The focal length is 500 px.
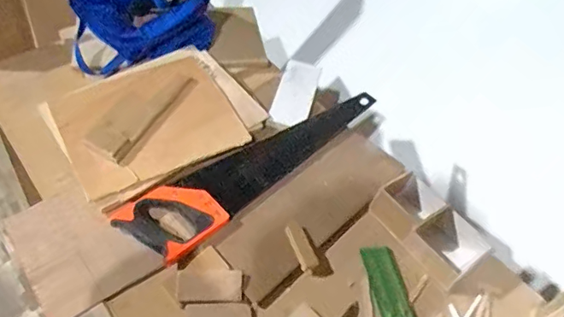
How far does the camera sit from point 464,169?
113.7 centimetres

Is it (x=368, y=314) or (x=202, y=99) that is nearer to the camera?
(x=368, y=314)

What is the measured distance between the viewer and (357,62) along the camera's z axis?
49.05 inches

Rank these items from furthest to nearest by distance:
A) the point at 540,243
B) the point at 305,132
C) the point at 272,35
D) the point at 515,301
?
the point at 272,35 > the point at 540,243 > the point at 305,132 > the point at 515,301

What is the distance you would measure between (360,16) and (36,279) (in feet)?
3.039

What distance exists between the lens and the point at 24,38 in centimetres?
82.3

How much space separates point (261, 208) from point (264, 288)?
0.119 metres

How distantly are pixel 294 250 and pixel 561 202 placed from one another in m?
0.670

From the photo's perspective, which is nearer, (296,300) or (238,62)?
(296,300)

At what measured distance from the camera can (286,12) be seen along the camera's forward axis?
4.124 feet

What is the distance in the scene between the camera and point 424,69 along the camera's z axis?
3.969 feet

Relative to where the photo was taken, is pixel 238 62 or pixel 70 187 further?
pixel 238 62

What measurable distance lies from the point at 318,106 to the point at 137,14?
14.07 inches

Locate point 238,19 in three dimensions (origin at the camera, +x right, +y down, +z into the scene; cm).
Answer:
(-8.8, -27.9, 98.4)

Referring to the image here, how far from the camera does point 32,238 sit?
0.697m

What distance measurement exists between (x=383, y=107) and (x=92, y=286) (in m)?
0.819

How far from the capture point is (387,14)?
47.62 inches

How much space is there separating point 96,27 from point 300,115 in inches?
14.84

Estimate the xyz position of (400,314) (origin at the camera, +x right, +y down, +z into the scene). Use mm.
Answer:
(159, 215, 723)

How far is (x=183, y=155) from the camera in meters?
0.764

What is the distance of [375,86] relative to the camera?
124.2cm

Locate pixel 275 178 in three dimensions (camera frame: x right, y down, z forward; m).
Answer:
(-0.013, 0.032, 0.822)

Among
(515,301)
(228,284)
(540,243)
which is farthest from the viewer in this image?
(540,243)
